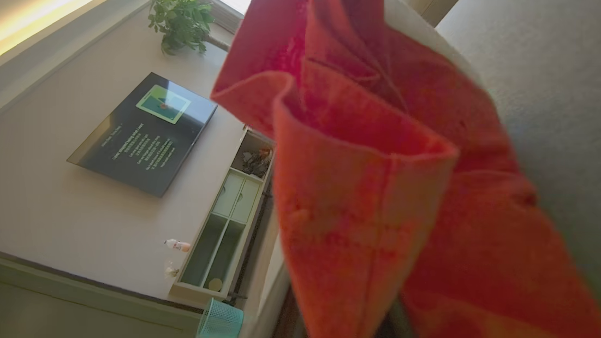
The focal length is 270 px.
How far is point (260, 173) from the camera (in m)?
2.351
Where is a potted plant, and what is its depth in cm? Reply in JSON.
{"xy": [181, 18], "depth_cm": 294.3}
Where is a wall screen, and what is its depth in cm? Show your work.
Location: (145, 131)
Edges: (110, 113), (185, 159)
Size in the image = sqrt((185 - 110)**2 + (159 - 113)**2) = 88 px
Physical size ~ 75.4 cm
Distance from the camera = focal length * physical size / size in the image = 270 * 75.4 / 88 = 231.3 cm
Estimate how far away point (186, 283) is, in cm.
172.8
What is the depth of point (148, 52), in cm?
283.8
